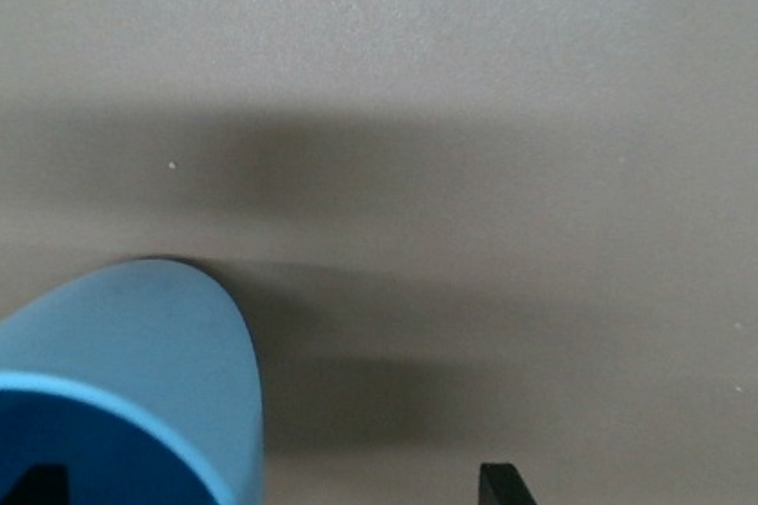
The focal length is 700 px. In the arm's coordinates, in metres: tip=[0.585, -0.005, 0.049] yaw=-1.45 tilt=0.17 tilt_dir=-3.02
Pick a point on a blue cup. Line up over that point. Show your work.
Blue cup: pixel (120, 379)
Going straight down, the gripper lands at: (275, 479)
Offset right in the image ~ -0.025 m
Offset up in the image ~ 0.040 m
Image right, in the arm's axes = (cos(yaw), sin(yaw)) = (cos(-1.45), sin(-1.45)) = (0.121, -0.993)
Image up, in the arm's axes = (-sin(yaw), cos(yaw)) = (0.993, 0.121)
Move = offset right * image right + offset up * image up = -0.025 * (0.121, -0.993) + 0.040 * (0.993, 0.121) = (0.037, 0.030) m
New position = tip + move = (0.585, -0.005) + (0.037, 0.030) = (0.622, 0.025) m
Distance to move = sqrt(0.037**2 + 0.030**2) = 0.048 m
Already lined up (within 0.02 m)? 0.048 >= 0.02, so no
